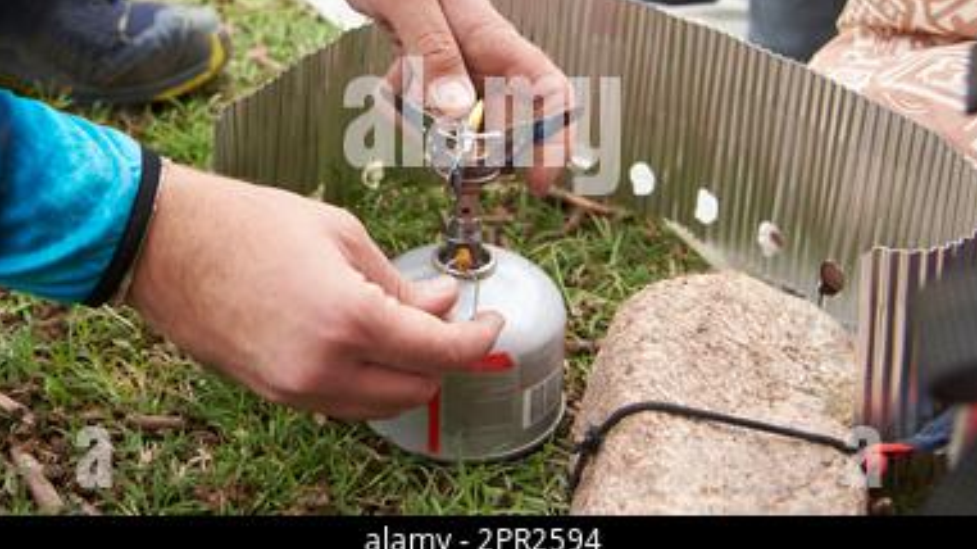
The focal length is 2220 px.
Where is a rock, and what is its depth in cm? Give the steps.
Position in the image: (726, 378)
Opposite edges: (578, 416), (855, 396)
Size in pixels = sqrt((855 - 578)**2 + (416 - 396)**2) = 278 px
True size ~ 14.3 cm
Depth = focal length * true size / size in pixels = 2220 * 14.3 / 278 = 114.2 cm
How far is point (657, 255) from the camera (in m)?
1.399
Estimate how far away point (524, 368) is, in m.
1.178
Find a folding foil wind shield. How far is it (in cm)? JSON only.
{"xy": [701, 165], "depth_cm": 138.2}
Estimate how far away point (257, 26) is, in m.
1.705
